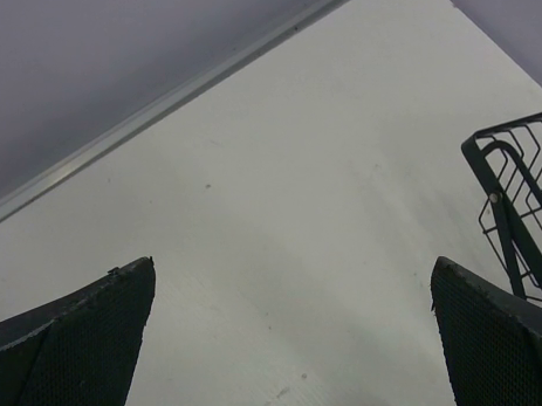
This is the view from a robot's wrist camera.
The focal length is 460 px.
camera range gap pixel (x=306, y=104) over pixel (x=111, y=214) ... 0.10 meters.
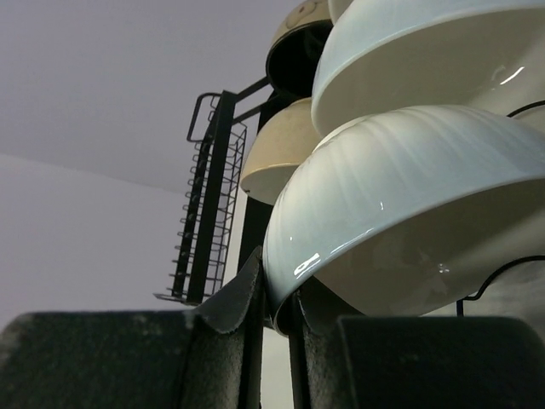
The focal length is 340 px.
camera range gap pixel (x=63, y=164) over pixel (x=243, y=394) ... 0.76 meters.
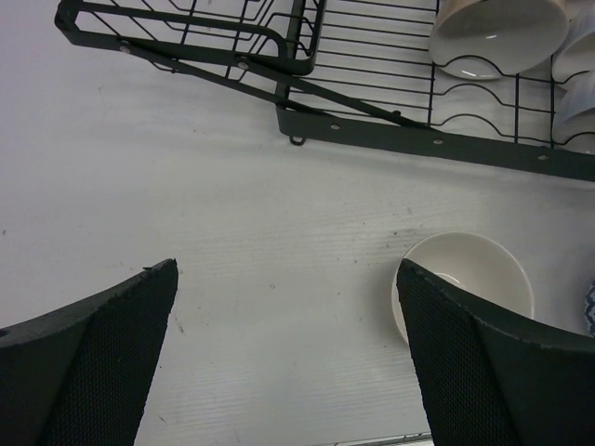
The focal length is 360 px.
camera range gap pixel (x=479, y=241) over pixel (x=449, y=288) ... 0.20 meters.
